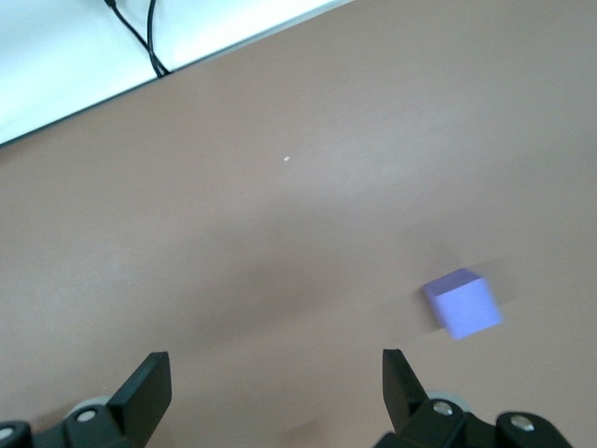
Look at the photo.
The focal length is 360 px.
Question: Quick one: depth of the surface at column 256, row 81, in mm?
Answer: 480 millimetres

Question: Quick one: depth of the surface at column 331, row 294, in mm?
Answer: 498 millimetres

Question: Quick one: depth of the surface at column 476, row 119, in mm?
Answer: 469 millimetres

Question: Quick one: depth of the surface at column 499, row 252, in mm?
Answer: 482 millimetres

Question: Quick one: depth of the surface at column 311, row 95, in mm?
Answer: 478 millimetres

